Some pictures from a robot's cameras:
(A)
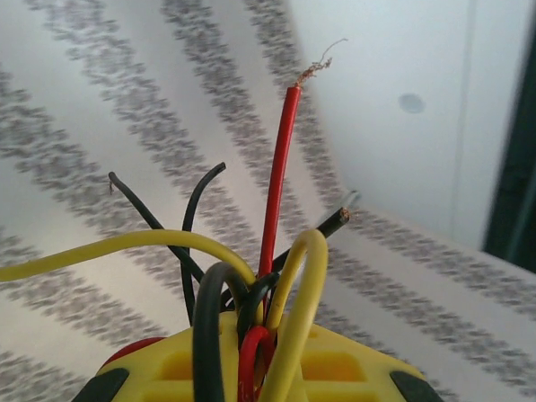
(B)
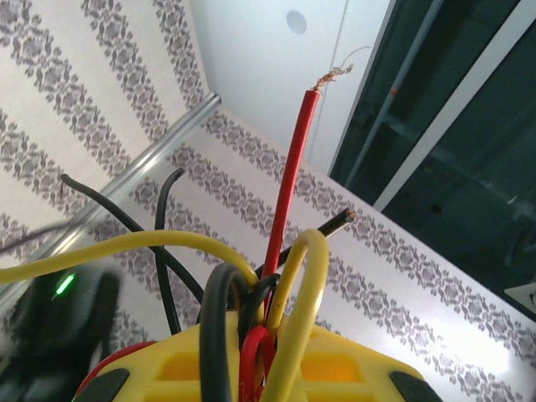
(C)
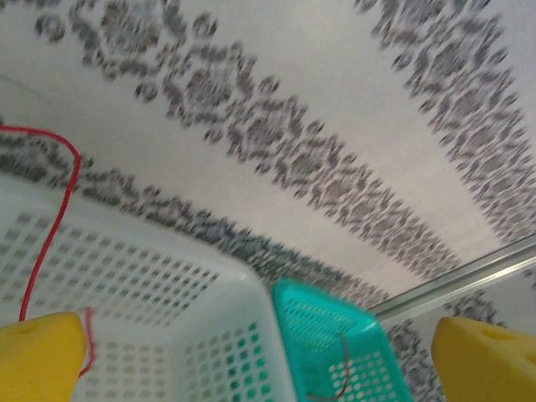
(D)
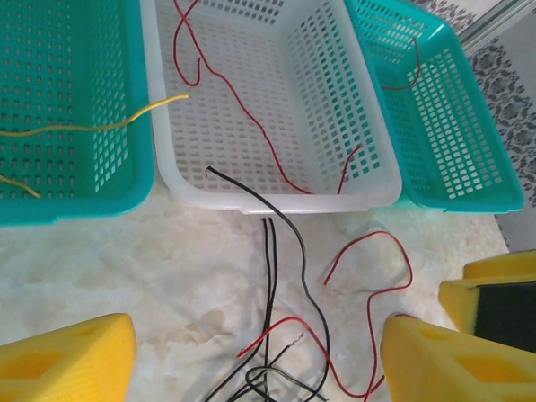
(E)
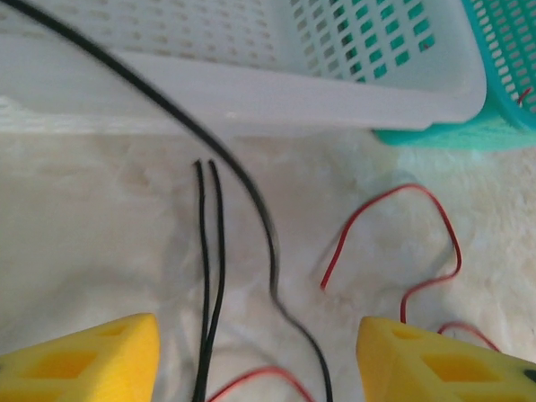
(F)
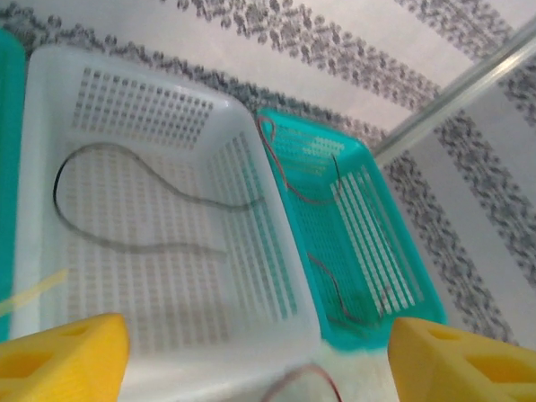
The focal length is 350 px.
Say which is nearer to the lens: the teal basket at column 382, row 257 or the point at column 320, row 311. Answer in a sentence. Of the point at column 320, row 311 and the teal basket at column 382, row 257, the one nearer the lens is the point at column 320, row 311.
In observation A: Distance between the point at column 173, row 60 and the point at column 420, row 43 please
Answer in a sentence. The distance of the point at column 173, row 60 from the point at column 420, row 43 is about 145.8 cm.
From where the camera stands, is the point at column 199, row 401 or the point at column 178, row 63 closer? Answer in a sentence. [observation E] When the point at column 199, row 401 and the point at column 178, row 63 are compared by distance to the camera, the closer is the point at column 178, row 63.
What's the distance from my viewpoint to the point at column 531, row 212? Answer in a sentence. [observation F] The point at column 531, row 212 has a depth from the camera of 60.9 cm.
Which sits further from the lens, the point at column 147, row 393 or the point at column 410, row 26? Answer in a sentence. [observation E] Seen from the camera, of the point at column 410, row 26 and the point at column 147, row 393 the further one is the point at column 410, row 26.
